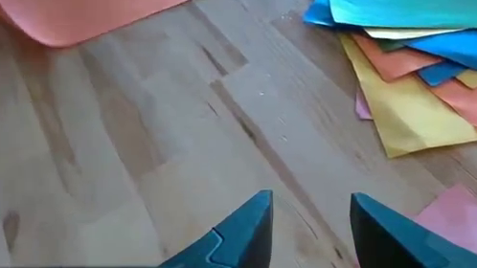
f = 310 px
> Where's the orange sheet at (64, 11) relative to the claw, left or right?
The orange sheet at (64, 11)? left.
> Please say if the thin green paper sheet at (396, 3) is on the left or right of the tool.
right
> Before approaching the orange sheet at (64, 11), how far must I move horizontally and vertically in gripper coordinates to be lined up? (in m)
Go 0.24m left and 0.08m up.
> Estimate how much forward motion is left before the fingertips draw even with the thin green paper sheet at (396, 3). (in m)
0.23m more.
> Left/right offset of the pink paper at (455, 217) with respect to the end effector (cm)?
Roughly 10cm right.
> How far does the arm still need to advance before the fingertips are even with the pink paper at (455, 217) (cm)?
8cm.
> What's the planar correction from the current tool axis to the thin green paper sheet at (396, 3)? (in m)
The gripper should go 0.10m right and 0.09m up.
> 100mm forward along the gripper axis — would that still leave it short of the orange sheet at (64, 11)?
yes
